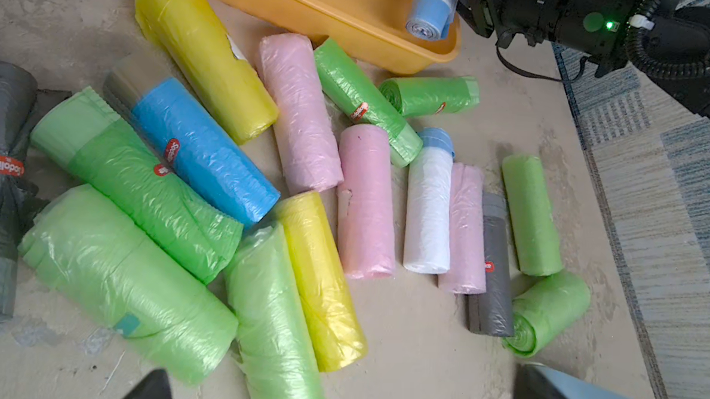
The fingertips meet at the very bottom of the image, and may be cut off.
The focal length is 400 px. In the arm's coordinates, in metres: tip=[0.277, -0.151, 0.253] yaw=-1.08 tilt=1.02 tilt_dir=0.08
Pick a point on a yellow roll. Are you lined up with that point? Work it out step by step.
Yellow roll: at (326, 299)
Going straight down, the gripper lands at: (155, 362)
Offset right in the picture ≈ 0.109 m
Offset up in the picture ≈ 0.042 m
Picture right, in the arm's axes = (cos(yaw), sin(yaw)) = (cos(-1.08), sin(-1.08)) = (0.471, -0.882)
Picture up, in the arm's axes = (-sin(yaw), cos(yaw)) = (0.882, 0.471)
Move = offset right · picture right + offset up · picture up = 0.109 · (0.471, -0.882) + 0.042 · (0.882, 0.471) = (0.088, -0.076) m
Target = tip + move = (0.277, -0.151) + (0.088, -0.076) = (0.365, -0.227) m
Length of the move = √(0.088² + (-0.076)²) = 0.116 m
Lined up (within 0.02 m)? 0.116 ≥ 0.02, so no
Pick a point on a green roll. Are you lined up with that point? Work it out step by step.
Green roll: at (87, 249)
Going straight down, the gripper lands at: (155, 362)
Offset right in the picture ≈ -0.056 m
Offset up in the picture ≈ 0.057 m
Picture right, in the arm's axes = (cos(yaw), sin(yaw)) = (cos(-1.08), sin(-1.08)) = (0.471, -0.882)
Picture up, in the arm's axes = (-sin(yaw), cos(yaw)) = (0.882, 0.471)
Move = offset right · picture right + offset up · picture up = -0.056 · (0.471, -0.882) + 0.057 · (0.882, 0.471) = (0.024, 0.076) m
Target = tip + move = (0.277, -0.151) + (0.024, 0.076) = (0.301, -0.075) m
Length of the move = √(0.024² + 0.076²) = 0.080 m
Lined up (within 0.02 m)? 0.080 ≥ 0.02, so no
